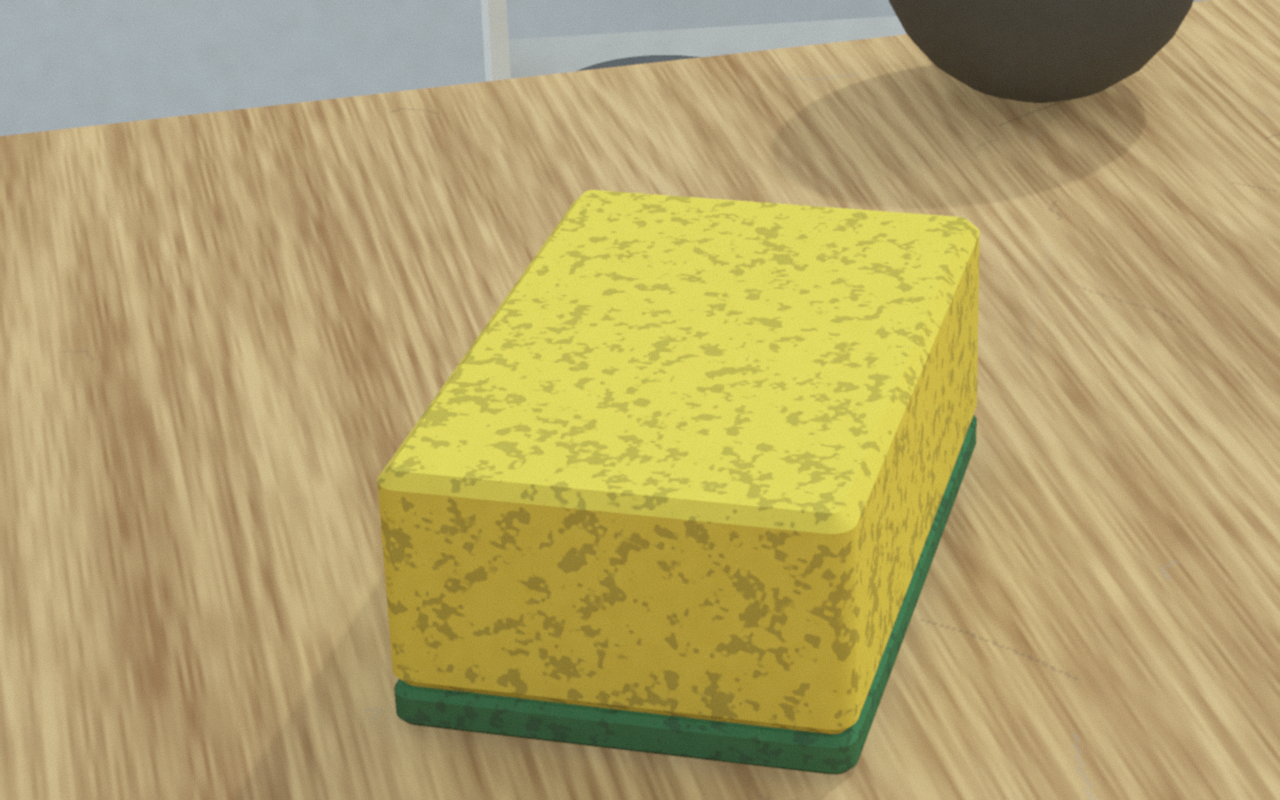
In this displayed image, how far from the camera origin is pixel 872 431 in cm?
44.3

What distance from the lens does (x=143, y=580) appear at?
495 mm

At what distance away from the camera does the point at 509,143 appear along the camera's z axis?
0.650m

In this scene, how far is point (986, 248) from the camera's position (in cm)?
59.6

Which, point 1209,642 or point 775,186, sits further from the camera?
point 775,186

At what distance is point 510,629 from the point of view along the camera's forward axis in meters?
0.442

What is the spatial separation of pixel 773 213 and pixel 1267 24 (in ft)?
0.734

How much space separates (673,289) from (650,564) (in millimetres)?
69

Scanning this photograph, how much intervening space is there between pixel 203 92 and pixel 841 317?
8.336 ft

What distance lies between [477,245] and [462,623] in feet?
0.565

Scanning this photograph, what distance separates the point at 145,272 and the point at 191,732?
163 mm

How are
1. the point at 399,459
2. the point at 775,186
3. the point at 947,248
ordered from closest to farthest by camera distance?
1. the point at 399,459
2. the point at 947,248
3. the point at 775,186

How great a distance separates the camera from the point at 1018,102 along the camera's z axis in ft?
2.168

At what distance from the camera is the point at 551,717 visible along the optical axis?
1.467 ft

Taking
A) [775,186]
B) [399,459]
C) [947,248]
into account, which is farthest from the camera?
[775,186]

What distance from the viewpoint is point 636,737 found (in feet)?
1.460

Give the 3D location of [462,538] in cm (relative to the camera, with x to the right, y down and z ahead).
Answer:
(-2.4, 1.9, 43.8)

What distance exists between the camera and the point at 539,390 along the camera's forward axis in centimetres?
45.8

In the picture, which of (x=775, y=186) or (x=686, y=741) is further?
(x=775, y=186)

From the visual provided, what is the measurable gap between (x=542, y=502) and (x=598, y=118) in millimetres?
240

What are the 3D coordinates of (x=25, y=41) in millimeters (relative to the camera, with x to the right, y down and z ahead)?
(-564, -329, 2928)

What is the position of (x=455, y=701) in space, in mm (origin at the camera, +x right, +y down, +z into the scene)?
(-26, 43, 451)

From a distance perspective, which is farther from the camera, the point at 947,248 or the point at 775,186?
the point at 775,186
